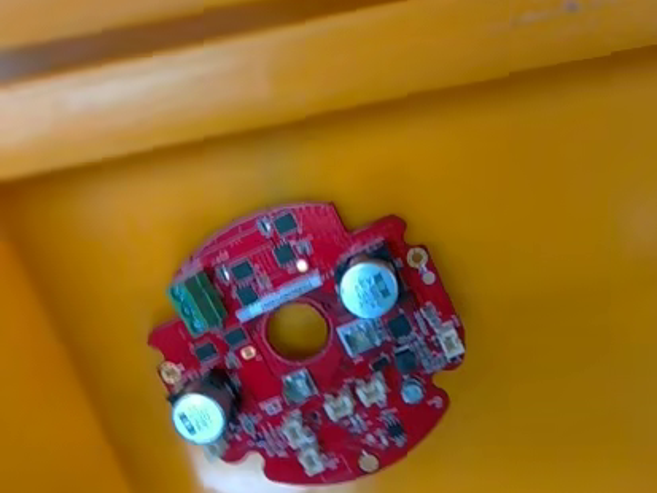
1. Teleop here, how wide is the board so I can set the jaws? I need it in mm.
Maybe 91 millimetres.
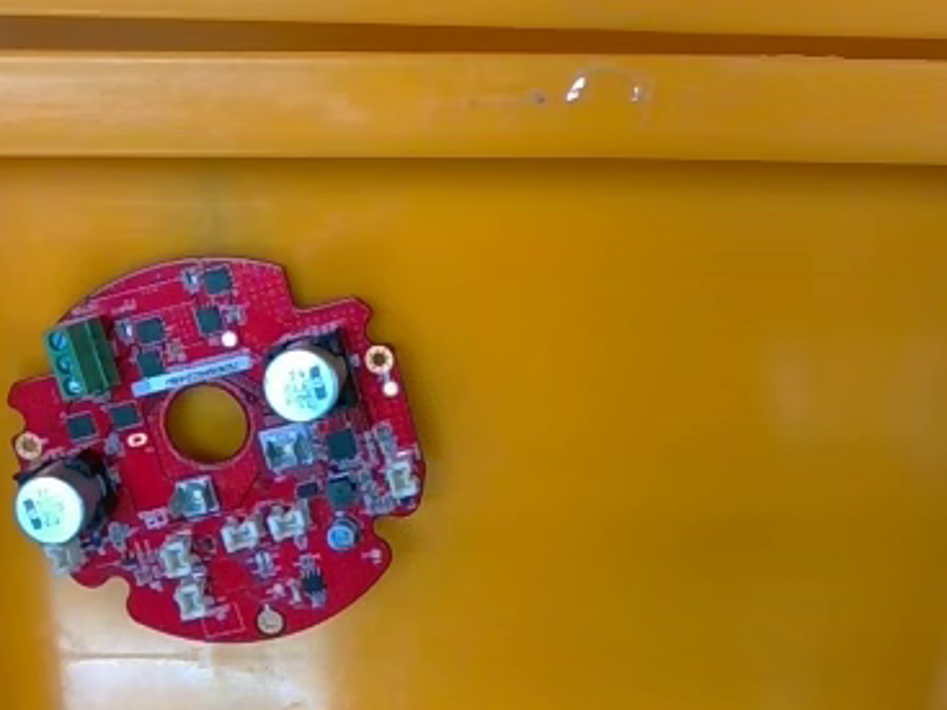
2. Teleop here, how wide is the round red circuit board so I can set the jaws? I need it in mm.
Maybe 92 millimetres.
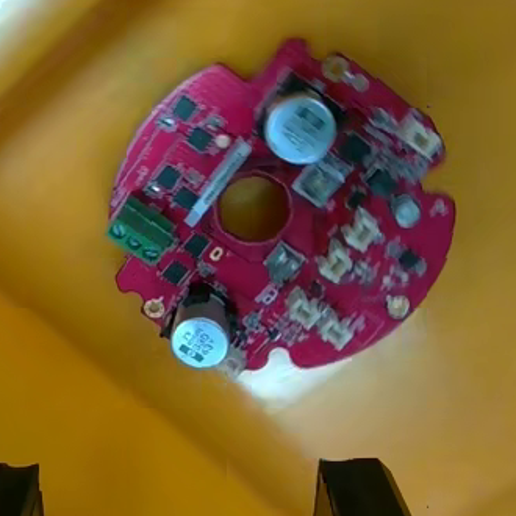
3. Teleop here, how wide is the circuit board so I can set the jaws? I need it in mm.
Maybe 82 millimetres.
